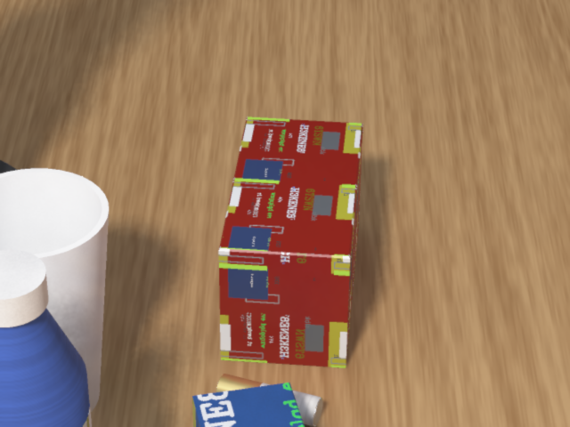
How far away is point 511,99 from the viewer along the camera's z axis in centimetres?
101.3

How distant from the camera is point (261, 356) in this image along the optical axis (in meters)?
0.801

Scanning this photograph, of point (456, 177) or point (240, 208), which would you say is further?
point (456, 177)

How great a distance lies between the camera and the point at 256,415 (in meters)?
0.716

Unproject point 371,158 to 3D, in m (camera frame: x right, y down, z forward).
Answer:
(0.052, -0.033, 0.956)

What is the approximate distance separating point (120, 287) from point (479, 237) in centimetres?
20.1

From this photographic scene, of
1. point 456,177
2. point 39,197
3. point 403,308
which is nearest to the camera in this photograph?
point 39,197

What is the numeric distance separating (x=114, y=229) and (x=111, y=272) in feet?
0.128

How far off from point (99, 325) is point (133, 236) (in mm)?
149

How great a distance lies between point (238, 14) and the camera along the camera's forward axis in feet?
3.612

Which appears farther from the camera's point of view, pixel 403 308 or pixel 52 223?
pixel 403 308

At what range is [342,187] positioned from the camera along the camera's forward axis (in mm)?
808

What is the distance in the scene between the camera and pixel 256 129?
2.794 ft

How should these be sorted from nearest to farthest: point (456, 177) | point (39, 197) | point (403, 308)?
point (39, 197) → point (403, 308) → point (456, 177)

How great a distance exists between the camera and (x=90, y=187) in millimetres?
735

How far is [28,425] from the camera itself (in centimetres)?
59.8

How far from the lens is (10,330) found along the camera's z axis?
588mm

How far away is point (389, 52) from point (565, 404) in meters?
0.350

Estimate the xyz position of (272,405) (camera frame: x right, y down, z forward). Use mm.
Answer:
(-6, 86, 722)

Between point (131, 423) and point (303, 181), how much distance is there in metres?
0.150

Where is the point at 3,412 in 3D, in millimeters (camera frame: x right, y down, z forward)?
(-104, 74, 596)

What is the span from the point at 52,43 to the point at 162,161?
6.41 inches
